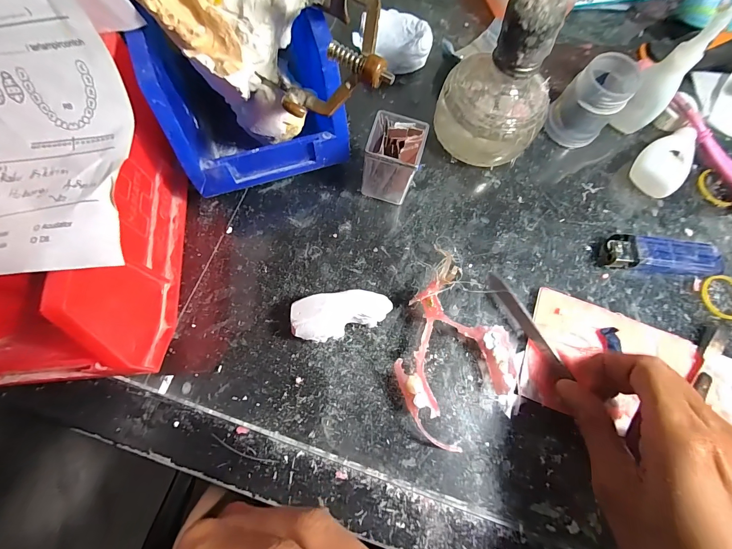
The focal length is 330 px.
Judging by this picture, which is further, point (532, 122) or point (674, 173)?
point (674, 173)

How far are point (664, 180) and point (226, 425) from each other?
35.2 centimetres

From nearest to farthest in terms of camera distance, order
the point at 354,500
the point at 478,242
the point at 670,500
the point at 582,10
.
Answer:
1. the point at 670,500
2. the point at 354,500
3. the point at 478,242
4. the point at 582,10

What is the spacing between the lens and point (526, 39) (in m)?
0.182

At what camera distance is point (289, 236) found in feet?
0.767

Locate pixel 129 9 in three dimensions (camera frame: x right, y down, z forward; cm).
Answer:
(-11.2, -12.6, 15.6)

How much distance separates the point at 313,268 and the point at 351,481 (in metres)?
0.134

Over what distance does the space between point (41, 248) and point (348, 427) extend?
0.561ft

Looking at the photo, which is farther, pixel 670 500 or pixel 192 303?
pixel 192 303

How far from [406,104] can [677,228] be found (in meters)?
0.230

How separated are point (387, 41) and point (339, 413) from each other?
0.987 feet

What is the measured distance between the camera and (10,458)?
0.846m

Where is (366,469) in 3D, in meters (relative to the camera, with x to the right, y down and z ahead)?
(0.000, 0.116, 0.194)

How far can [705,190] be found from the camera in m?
0.260

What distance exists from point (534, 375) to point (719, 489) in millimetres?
89

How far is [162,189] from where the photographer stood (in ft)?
0.697

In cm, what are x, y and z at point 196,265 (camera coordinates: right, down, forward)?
(-11.6, -0.6, 22.4)

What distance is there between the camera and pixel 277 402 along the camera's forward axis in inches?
7.93

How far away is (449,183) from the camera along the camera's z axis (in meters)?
0.253

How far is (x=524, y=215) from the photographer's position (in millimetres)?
248

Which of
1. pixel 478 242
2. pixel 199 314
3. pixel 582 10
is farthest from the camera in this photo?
pixel 582 10

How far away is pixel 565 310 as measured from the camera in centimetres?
22.2

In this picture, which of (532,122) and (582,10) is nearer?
(532,122)
